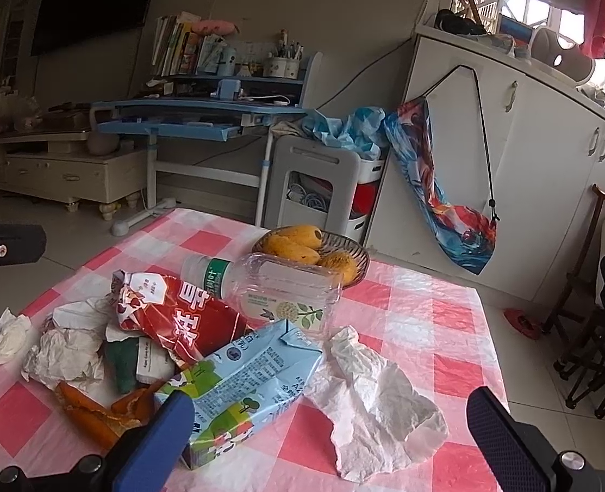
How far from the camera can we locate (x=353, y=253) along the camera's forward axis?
437 millimetres

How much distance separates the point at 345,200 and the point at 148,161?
947mm

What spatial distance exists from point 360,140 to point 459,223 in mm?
453

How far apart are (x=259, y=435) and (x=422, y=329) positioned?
0.224 meters

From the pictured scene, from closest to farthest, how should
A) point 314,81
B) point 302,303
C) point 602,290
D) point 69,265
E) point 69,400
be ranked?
1. point 69,400
2. point 302,303
3. point 602,290
4. point 69,265
5. point 314,81

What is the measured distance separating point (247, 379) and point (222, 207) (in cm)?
150.0

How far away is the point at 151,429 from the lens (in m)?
0.078

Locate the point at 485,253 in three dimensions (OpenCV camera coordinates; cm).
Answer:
(67.6, 0.8, 111.3)

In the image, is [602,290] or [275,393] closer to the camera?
[275,393]

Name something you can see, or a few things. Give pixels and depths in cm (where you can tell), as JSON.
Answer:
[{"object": "clear plastic bottle", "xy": [275, 284]}, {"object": "flat white tissue", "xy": [379, 413], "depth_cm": 23.6}, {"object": "blue milk carton", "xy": [248, 386], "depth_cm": 20.9}]

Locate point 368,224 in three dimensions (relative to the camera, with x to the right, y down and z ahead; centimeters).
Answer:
(25.2, -8.6, 127.8)

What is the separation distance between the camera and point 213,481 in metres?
0.168

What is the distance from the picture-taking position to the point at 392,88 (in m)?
1.252

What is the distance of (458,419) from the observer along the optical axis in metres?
0.237

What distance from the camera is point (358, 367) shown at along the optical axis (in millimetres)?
266

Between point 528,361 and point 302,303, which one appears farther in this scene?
point 528,361

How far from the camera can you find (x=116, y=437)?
16.1cm

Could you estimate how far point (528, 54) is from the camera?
0.912 meters
